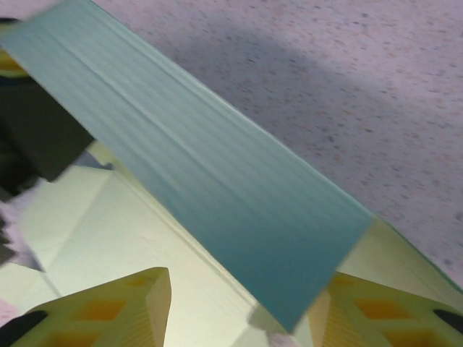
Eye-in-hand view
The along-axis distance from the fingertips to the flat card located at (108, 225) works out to 11.9 cm.
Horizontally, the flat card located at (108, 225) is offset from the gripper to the left.
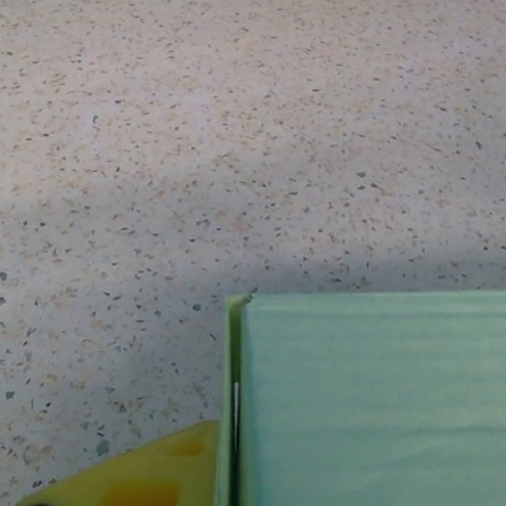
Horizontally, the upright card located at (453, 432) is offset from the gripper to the right.
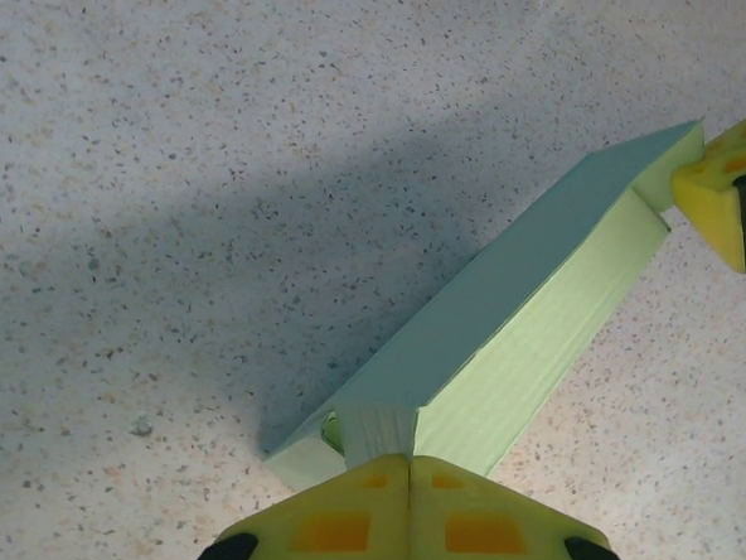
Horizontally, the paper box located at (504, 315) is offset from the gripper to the right.
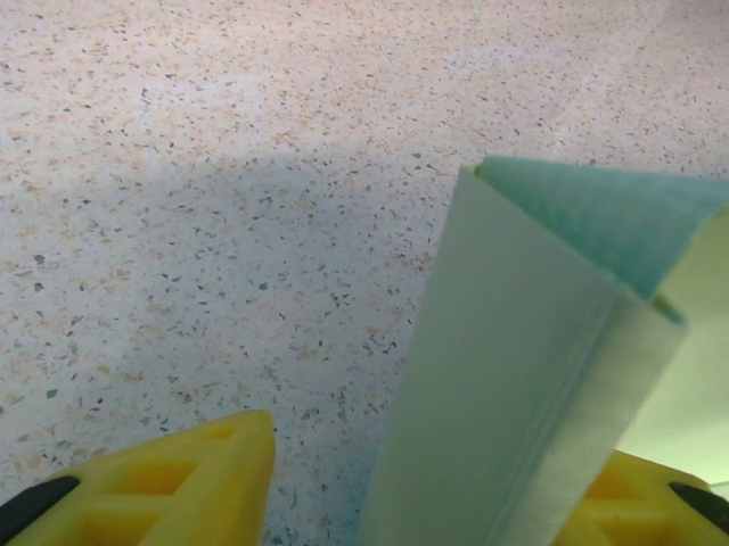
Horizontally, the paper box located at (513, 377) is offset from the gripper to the right.
